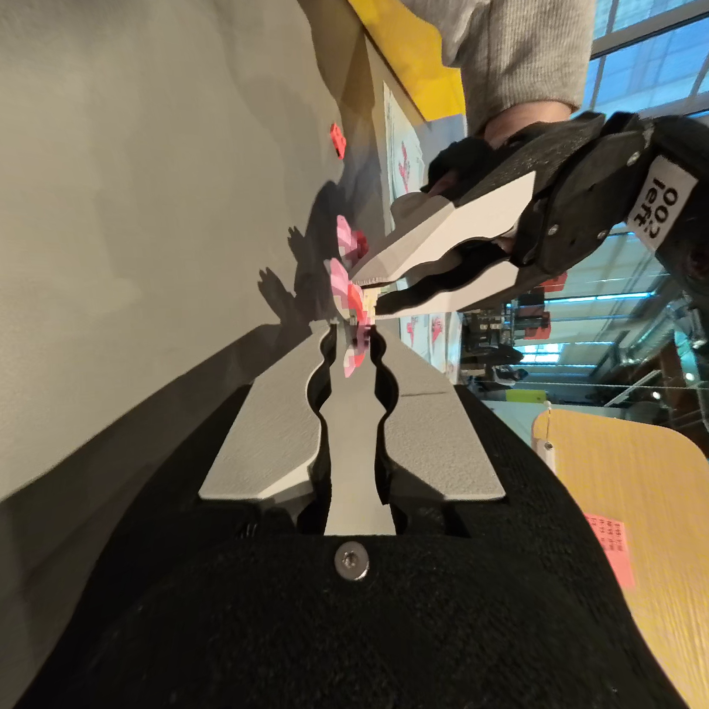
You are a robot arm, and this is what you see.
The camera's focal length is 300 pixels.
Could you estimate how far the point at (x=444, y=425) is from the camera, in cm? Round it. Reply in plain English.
The depth is 8 cm.
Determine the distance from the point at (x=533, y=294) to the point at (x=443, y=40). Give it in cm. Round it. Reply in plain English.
About 463 cm apart.
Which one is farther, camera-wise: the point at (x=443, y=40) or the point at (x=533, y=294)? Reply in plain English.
Farther: the point at (x=533, y=294)
